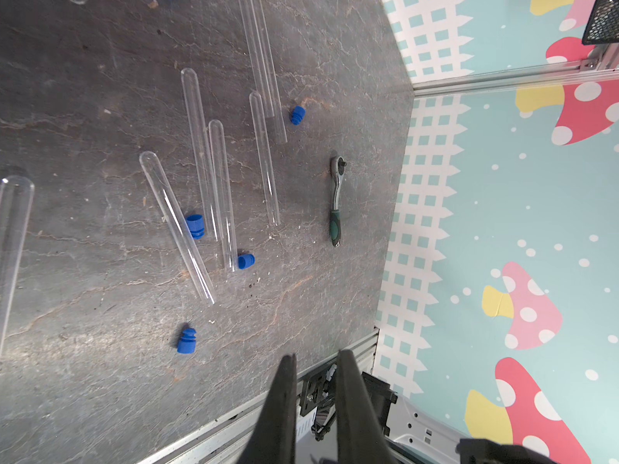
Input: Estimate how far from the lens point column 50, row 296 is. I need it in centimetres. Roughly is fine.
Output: 18 centimetres
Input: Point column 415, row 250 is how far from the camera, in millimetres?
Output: 787 millimetres
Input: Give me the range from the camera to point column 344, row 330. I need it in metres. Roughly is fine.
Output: 0.60 metres
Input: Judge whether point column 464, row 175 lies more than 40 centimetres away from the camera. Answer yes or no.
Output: yes
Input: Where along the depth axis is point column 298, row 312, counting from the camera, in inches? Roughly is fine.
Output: 17 inches
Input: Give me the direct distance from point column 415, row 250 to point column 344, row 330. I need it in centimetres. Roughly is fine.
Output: 34 centimetres
